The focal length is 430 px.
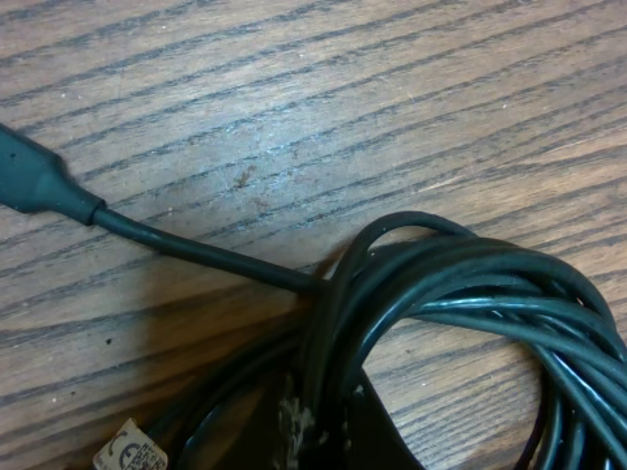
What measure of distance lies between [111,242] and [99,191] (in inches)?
0.47

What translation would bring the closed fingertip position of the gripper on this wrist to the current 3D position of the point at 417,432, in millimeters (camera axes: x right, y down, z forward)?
(24, 17, 13)

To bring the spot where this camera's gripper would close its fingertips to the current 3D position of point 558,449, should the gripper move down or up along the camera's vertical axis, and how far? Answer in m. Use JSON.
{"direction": "down", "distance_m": 0.024}

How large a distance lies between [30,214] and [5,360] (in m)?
0.032

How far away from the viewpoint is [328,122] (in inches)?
4.25

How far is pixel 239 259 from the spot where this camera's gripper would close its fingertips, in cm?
3.5

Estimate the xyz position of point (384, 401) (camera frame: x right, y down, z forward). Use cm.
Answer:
(1.8, 4.2, 10.7)

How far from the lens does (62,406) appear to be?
3.72 inches

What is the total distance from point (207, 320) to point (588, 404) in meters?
0.098

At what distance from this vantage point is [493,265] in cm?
9.6

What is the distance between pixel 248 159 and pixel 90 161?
36 mm

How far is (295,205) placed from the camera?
0.106 m

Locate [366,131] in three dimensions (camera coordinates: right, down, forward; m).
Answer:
(0.014, -0.027, 0.110)

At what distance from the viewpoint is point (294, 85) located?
107mm

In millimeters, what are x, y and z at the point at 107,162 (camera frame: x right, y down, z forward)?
(-47, -17, 99)

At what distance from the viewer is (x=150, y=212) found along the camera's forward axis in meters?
0.100

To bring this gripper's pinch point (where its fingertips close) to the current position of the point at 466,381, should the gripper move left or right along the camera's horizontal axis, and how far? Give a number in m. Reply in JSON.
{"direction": "right", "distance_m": 0.038}

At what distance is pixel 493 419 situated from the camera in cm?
11.1

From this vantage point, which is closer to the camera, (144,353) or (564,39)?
(144,353)

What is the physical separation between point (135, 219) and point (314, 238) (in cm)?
4.2

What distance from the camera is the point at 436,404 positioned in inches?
4.29

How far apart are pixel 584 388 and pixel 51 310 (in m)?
0.129

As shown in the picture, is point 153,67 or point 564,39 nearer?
point 153,67

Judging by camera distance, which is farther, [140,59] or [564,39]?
[564,39]

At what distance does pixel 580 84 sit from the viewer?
0.399ft
